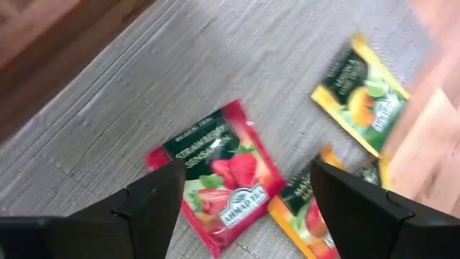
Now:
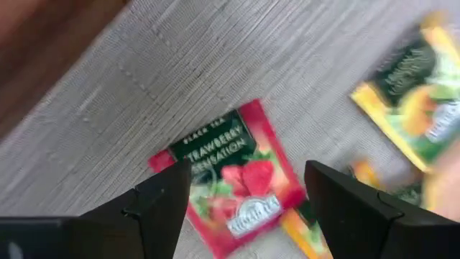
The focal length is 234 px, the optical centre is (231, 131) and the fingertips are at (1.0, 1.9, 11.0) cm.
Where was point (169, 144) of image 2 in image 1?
[163, 143]
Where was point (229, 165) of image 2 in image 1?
[218, 159]
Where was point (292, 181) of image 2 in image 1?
[273, 172]
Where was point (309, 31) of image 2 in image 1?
[272, 47]
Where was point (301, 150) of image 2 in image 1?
[277, 143]
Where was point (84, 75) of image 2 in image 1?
[85, 84]
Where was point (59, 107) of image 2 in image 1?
[59, 113]
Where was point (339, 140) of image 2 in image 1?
[307, 133]
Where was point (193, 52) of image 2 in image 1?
[181, 64]
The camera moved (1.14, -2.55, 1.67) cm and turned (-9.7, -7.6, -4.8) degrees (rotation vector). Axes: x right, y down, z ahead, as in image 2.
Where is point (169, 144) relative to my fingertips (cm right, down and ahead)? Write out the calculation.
Same point in image 1: (163, 143)
Lens distortion: small
Corrected for the turn = (163, 143) rotated by (9.7, 7.6, 4.8) degrees = (196, 99)
Shift in y = 99 − 144 = -45 px
Pixels from centre = 99 − 131 = -32 px
Depth = (focal length × move down − pixels from centre × move ahead) ÷ shift = (234 × (-2.55) − (-32) × 1.67) ÷ (-45) = (-596.7 − (-53.44)) ÷ (-45) = -543.26 ÷ (-45) = 12.1 cm
Right of the camera = (x − centre x) × depth ÷ focal length = (169 − 231) × 12.1 ÷ 234 = -3.2 cm
Down from the camera = (y − centre y) × depth ÷ focal length = (144 − 131) × 12.1 ÷ 234 = 0.7 cm
Offset = (right, down, depth) − fingertips = (-3.2, 0.7, 12.1) − (1.0, 1.9, 11.0) = (-4.2, -1.2, 1.1) cm
Between the fingers? maybe
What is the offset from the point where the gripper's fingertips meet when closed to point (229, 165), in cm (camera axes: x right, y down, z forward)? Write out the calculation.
Same point in image 1: (218, 159)
Lens distortion: small
Corrected for the turn = (218, 159) rotated by (9.7, 7.6, 4.8) degrees = (248, 119)
Shift in y = 119 − 165 = -46 px
Pixels from centre = 119 − 131 = -12 px
Depth = (focal length × move down − pixels from centre × move ahead) ÷ shift = (234 × (-2.55) − (-12) × 1.67) ÷ (-46) = (-596.7 − (-20.04)) ÷ (-46) = -576.66 ÷ (-46) = 12.5 cm
Right of the camera = (x − centre x) × depth ÷ focal length = (229 − 231) × 12.5 ÷ 234 = -0.1 cm
Down from the camera = (y − centre y) × depth ÷ focal length = (165 − 131) × 12.5 ÷ 234 = 1.8 cm
Offset = (right, down, depth) − fingertips = (-0.1, 1.8, 12.5) − (1.0, 1.9, 11.0) = (-1.1, -0.1, 1.5) cm
Between the fingers? maybe
